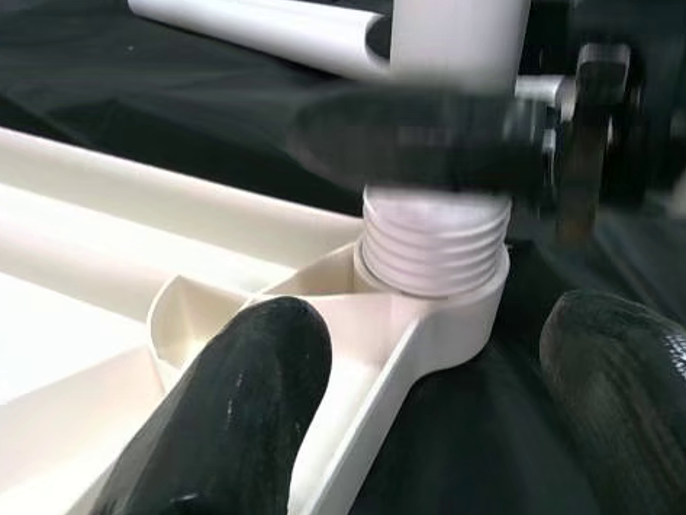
Camera-to-point at [447, 134] range?
1. 14 cm
2. 9 cm
Answer: 1. 14 cm
What's the z-distance of the point at [651, 105] from the camera?
1. 26 cm
2. 13 cm
Answer: 2. 13 cm
How far away does the point at [284, 418] sit from the point where this was shot?
1. 4 cm
2. 7 cm
3. 1 cm
4. 2 cm
Answer: 2. 7 cm
In this image, which is closer: the point at [473, 70] or the point at [74, 302]?
1. the point at [74, 302]
2. the point at [473, 70]
Answer: 2. the point at [473, 70]
What distance separates the point at [473, 70] from the point at [74, 302]?
1. 7 cm
2. 10 cm
3. 19 cm
4. 14 cm
Answer: 3. 19 cm
i need the depth for the point at [678, 115]
1. 12 cm
2. 22 cm
3. 38 cm
Answer: 1. 12 cm
What's the range from the camera to the point at [416, 142]?
1. 14 cm
2. 41 cm
3. 68 cm
4. 24 cm
Answer: 1. 14 cm
